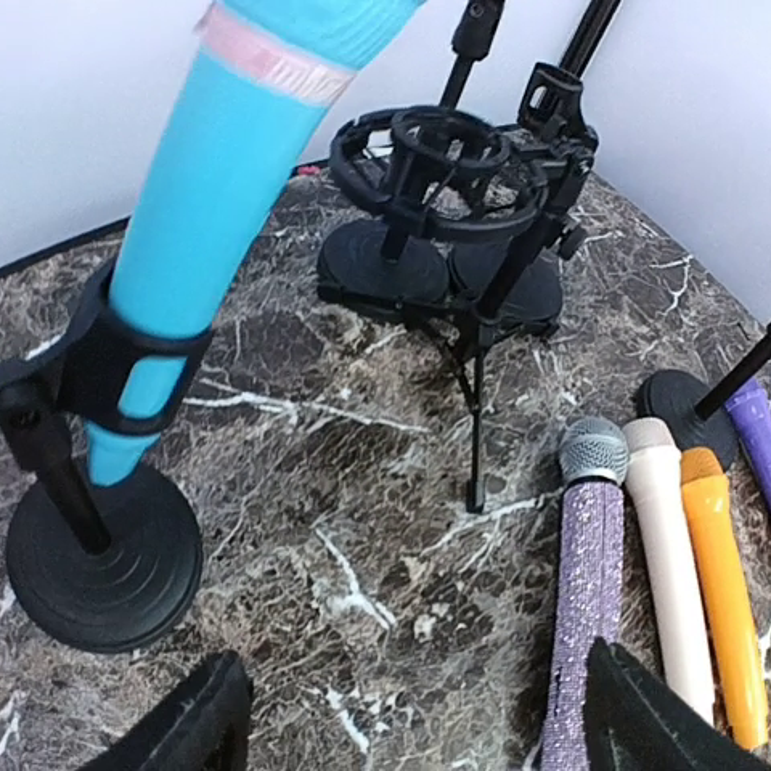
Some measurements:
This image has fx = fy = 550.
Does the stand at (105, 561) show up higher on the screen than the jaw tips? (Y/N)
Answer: Y.
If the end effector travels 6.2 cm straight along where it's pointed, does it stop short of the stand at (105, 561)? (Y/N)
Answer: Y.
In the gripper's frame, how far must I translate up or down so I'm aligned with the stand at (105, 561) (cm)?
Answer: 9.2 down
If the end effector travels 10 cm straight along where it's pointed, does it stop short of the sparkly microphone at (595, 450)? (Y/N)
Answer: Y.
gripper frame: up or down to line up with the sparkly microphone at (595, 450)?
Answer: down
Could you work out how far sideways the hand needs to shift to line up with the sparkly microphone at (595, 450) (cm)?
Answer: 12.2 right
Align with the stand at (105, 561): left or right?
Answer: left
